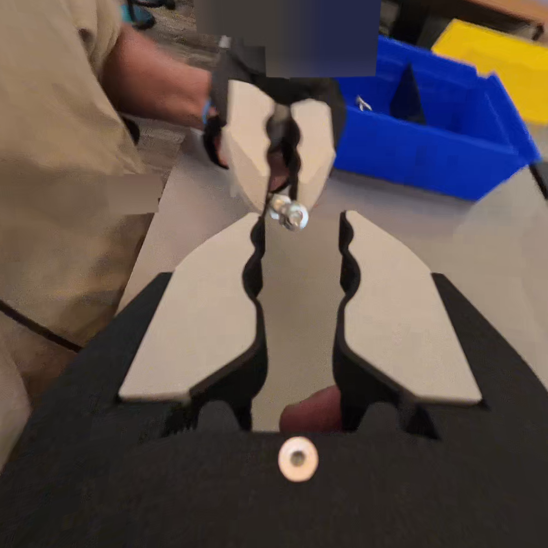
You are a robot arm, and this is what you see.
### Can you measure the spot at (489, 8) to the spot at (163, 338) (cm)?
They're about 90.9 centimeters apart.

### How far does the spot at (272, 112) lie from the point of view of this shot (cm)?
I'd estimate 18.9 centimeters.

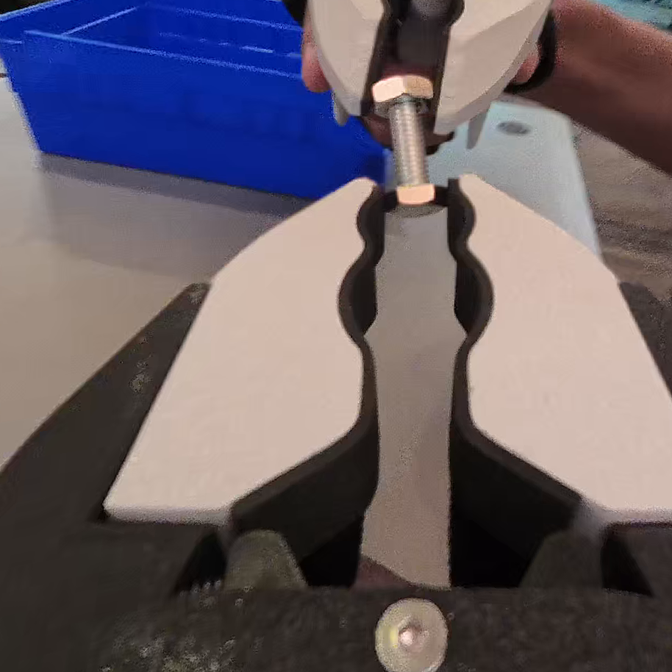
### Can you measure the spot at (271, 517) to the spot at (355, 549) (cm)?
They're about 19.7 centimeters apart.

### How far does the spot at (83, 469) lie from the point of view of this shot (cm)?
I'd estimate 7.5 centimeters.

